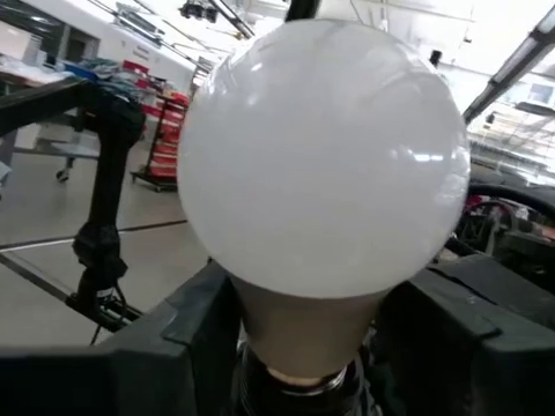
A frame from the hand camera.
How much distance separates the camera from the frosted white globe at (325, 162)? Report lengths in cm. Tell me briefly.
Close to 6.2 cm.
How much distance separates the camera from the spot at pixel (61, 255)? Report lengths in cm. Tell me briefly.
Close to 230.3 cm.
How much distance separates the camera from the spot at pixel (89, 259)? Report lengths in cm. Tell me briefly.
Close to 66.2 cm.
How much distance separates the camera from the spot at pixel (22, 258)? Report lengths in cm. Tell me briefly.
Close to 212.4 cm.
How much distance separates the camera from the spot at pixel (525, 124)? Report lengths in cm. Tell me briefly.
Close to 435.7 cm.
How much distance separates the camera from the spot at pixel (365, 194)? Report lengths in cm. Tell me briefly.
Close to 6.3 cm.
i need the depth for the spot at pixel (84, 310)
Report lengths in cm. Tell me briefly.
69.0 cm.
Between the spot at pixel (525, 124) and the spot at pixel (89, 259), how far is it? Report lengths in cm. Tell me briefly.
Roughly 500.8 cm.
